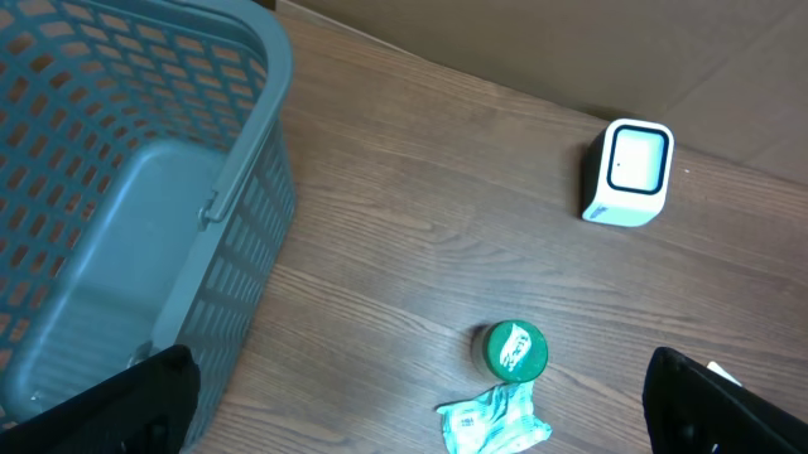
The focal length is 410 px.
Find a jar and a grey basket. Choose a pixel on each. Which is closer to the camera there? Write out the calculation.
Jar: pixel (509, 346), depth ~ 43.5 cm
Grey basket: pixel (147, 199), depth ~ 53.1 cm
Compare the depths: 43.5 < 53.1
Answer: jar
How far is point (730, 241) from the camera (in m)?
0.575
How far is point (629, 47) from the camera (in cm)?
50.8
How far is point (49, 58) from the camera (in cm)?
39.7
